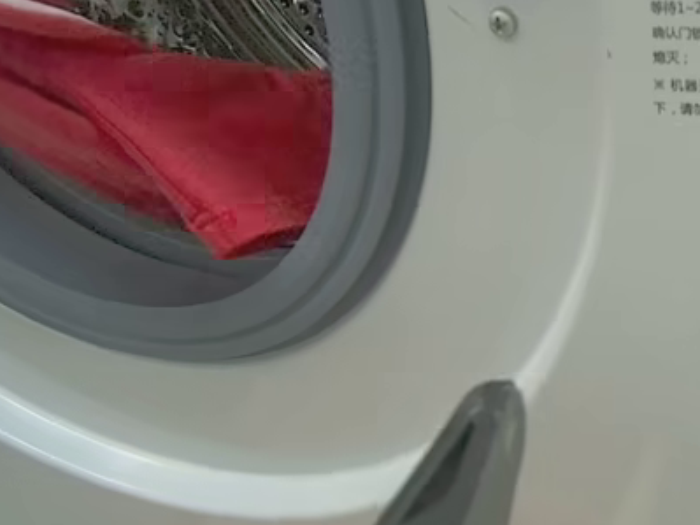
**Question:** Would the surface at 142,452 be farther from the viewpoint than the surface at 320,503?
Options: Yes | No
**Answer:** Yes

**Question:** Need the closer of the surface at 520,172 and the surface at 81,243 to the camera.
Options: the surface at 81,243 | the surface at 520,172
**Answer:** the surface at 520,172

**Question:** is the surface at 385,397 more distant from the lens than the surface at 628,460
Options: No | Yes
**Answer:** Yes

